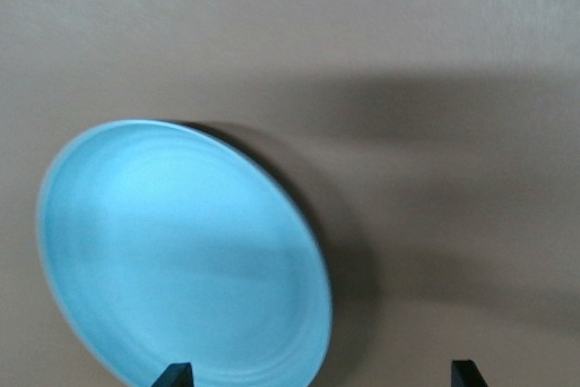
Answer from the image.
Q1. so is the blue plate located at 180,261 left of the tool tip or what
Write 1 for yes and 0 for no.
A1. 1

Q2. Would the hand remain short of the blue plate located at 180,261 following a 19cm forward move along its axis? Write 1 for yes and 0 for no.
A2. 0

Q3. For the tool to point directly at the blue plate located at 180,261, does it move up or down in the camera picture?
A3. up

